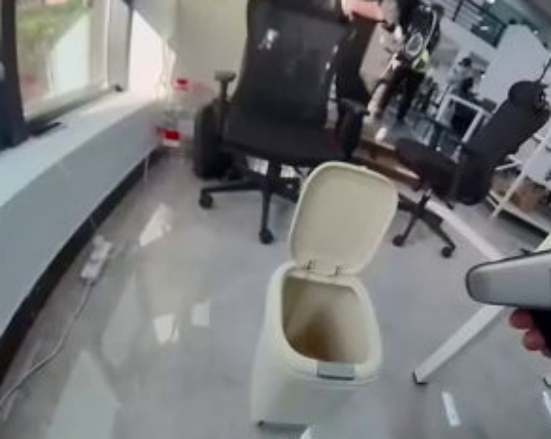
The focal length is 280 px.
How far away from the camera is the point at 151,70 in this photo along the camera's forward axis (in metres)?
1.593

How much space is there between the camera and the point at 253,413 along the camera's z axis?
0.617 metres

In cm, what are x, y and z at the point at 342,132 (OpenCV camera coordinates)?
(29.7, -40.2, 131.9)

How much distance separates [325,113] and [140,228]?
103.0 centimetres

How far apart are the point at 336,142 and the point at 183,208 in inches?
30.30

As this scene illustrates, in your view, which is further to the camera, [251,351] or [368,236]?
[251,351]

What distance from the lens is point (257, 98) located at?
141.7 cm

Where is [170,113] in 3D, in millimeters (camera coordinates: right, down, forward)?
(-559, -591, 1560)

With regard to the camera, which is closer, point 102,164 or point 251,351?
point 251,351

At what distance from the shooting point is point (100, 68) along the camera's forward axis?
153.0cm

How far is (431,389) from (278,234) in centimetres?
93.7

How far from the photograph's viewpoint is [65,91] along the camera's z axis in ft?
4.316

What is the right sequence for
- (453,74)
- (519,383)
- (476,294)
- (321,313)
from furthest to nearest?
1. (453,74)
2. (519,383)
3. (321,313)
4. (476,294)

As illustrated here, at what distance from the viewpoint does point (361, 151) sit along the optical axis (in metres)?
2.650

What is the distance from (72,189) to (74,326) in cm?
47.6

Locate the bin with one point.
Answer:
[317, 351]

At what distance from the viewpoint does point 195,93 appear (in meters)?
1.567

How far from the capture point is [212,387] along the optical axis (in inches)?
27.05
